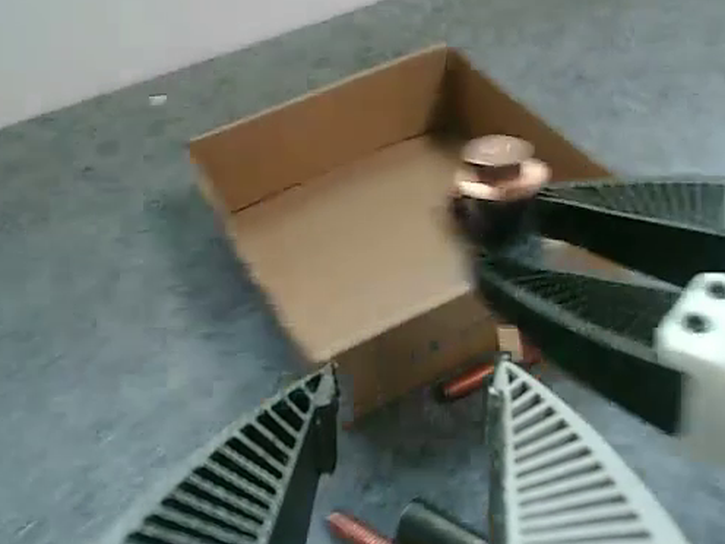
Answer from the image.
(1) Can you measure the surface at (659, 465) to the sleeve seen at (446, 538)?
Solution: Approx. 8.7 centimeters
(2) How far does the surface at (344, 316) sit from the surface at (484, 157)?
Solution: Approx. 15.6 centimeters
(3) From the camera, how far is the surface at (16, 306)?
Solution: Approx. 34.1 centimeters
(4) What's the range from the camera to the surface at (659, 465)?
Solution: Approx. 24.5 centimeters
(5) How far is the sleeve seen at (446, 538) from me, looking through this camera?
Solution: Approx. 22.5 centimeters
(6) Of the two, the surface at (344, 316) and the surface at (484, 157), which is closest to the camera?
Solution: The surface at (484, 157)
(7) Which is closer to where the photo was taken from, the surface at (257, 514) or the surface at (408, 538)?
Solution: The surface at (257, 514)
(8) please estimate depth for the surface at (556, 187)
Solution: Approx. 18.5 centimeters
